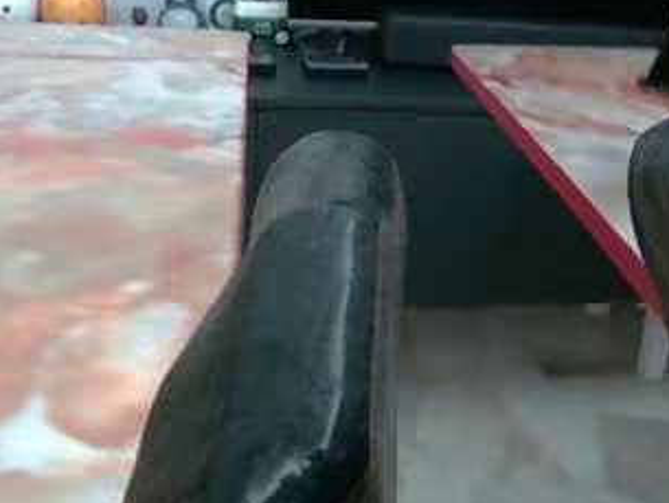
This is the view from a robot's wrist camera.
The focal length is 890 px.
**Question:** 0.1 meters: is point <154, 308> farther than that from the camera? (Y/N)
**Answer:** Y

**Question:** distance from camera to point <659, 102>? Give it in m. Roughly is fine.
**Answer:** 0.70 meters

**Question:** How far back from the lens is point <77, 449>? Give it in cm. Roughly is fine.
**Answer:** 29 centimeters

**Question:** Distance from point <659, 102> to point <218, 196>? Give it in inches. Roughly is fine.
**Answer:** 16 inches

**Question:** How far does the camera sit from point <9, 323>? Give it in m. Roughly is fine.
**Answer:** 0.36 meters

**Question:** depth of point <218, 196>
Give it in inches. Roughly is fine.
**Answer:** 19 inches

